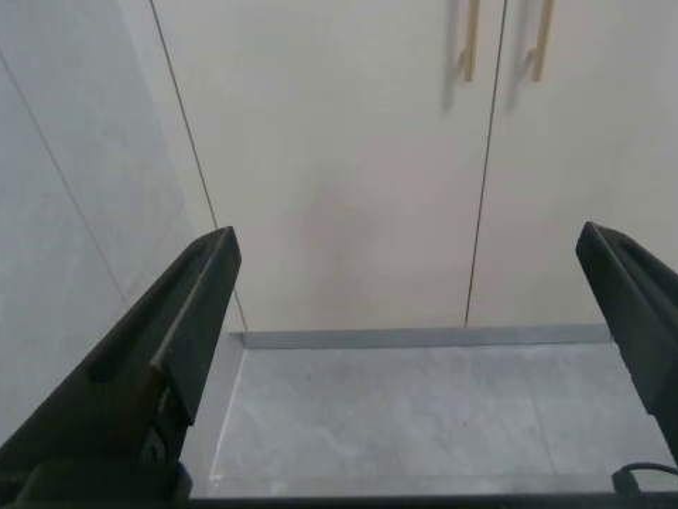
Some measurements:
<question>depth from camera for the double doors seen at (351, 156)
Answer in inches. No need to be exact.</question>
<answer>around 25 inches</answer>
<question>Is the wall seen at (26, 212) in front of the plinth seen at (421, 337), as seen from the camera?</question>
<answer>yes</answer>
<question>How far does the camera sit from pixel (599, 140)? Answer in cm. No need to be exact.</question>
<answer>around 60 centimetres</answer>
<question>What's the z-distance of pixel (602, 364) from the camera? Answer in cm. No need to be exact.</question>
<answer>around 86 centimetres</answer>
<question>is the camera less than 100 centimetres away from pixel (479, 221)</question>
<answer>yes</answer>
